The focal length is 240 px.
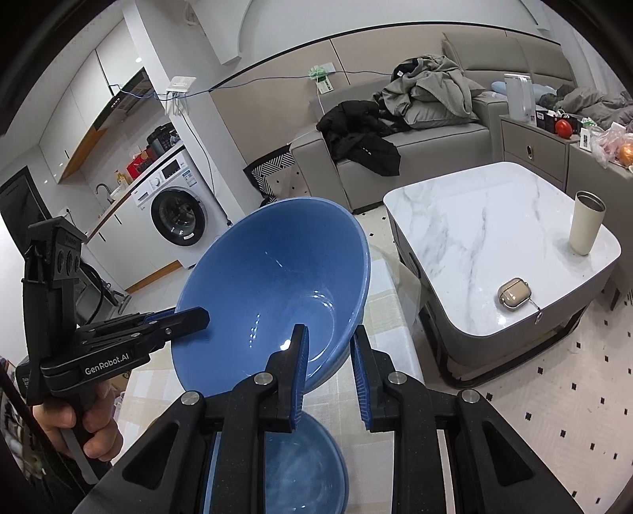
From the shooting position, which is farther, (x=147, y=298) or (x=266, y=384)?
(x=147, y=298)

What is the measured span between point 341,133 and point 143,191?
1603 millimetres

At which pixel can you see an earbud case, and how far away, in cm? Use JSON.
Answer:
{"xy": [514, 295], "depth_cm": 36.9}

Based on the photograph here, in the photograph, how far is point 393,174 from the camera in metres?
1.337

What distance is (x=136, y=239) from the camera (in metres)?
1.856

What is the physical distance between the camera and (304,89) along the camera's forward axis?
1637 millimetres

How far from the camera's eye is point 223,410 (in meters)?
0.072

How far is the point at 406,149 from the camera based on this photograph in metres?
1.261

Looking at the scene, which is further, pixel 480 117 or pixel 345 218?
pixel 480 117

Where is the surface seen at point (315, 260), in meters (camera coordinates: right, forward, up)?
(-0.012, 0.222, 0.011)

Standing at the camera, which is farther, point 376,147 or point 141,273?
point 141,273

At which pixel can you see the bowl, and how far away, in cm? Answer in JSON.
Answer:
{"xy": [277, 277], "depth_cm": 24.3}

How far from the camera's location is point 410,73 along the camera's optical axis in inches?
46.11

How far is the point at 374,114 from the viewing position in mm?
1334

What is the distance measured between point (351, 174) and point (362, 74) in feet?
3.643

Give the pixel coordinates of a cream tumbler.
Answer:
(588,227)

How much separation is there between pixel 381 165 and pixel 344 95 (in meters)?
0.848

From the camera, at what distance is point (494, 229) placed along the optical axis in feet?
1.767

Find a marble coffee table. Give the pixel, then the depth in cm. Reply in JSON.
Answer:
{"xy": [475, 222], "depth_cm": 58.4}

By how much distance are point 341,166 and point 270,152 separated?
1.045m

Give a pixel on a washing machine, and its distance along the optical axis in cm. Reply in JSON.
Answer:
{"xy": [178, 214], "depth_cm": 173.2}

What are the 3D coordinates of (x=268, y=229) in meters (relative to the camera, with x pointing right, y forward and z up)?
(-0.059, 0.235, 0.043)
